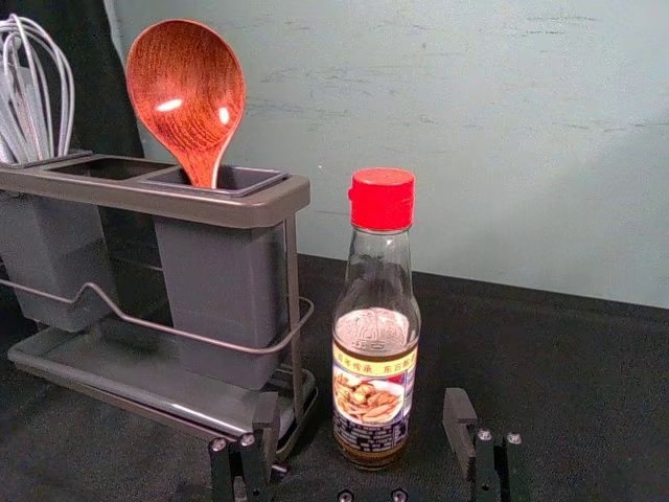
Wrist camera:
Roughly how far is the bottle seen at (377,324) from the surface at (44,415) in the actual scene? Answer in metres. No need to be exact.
Just about 0.24 m.

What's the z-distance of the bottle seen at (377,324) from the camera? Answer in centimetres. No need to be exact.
20 cm or so.

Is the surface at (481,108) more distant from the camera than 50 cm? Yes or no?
yes

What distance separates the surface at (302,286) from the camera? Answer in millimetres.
It's 447 mm away.

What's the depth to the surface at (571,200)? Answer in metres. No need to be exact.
Estimated at 0.67 m.

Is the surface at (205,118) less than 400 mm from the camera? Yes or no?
yes

